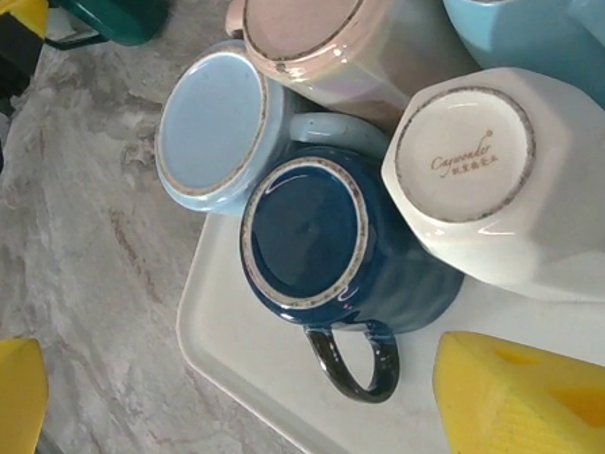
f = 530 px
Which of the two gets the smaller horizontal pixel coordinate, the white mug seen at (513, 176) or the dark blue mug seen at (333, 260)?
The dark blue mug
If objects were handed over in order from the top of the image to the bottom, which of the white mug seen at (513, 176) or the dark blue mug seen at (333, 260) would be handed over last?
The dark blue mug
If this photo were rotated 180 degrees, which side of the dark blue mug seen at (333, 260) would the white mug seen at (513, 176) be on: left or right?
Left
